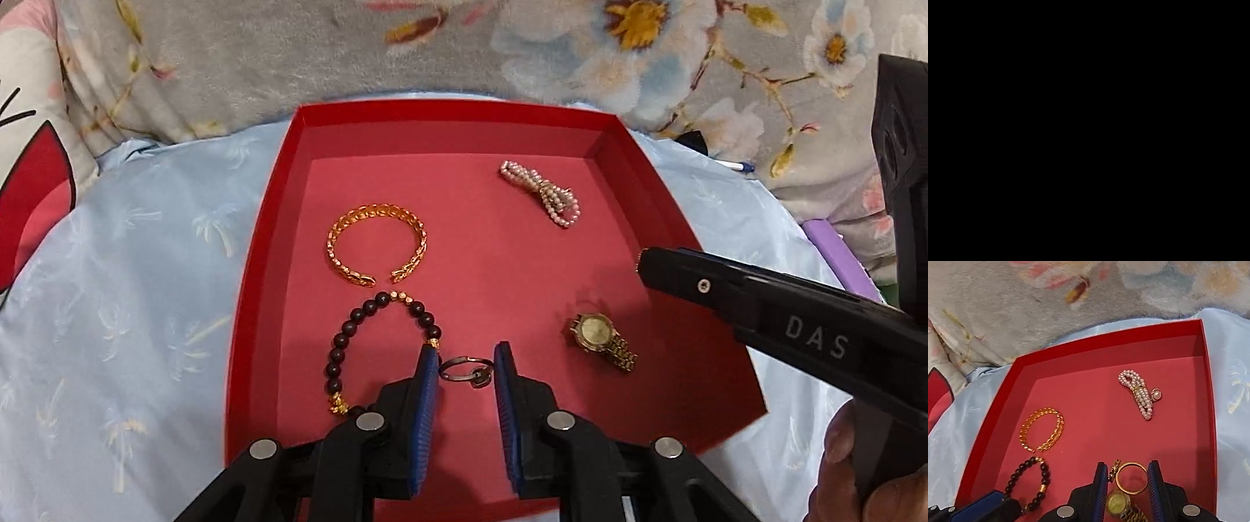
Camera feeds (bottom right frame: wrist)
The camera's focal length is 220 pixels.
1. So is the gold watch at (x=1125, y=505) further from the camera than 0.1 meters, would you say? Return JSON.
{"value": true}
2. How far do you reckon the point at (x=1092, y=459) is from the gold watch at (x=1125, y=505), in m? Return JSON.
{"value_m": 0.063}
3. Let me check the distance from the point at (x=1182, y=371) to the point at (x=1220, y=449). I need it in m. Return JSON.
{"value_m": 0.091}
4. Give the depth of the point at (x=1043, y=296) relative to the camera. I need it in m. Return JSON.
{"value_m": 0.312}
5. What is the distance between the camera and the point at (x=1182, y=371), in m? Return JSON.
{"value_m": 0.212}
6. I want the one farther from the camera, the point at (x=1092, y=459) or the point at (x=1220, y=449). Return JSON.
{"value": "point at (x=1092, y=459)"}
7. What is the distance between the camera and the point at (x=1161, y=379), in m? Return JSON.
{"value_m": 0.219}
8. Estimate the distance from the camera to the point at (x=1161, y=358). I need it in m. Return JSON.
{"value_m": 0.233}
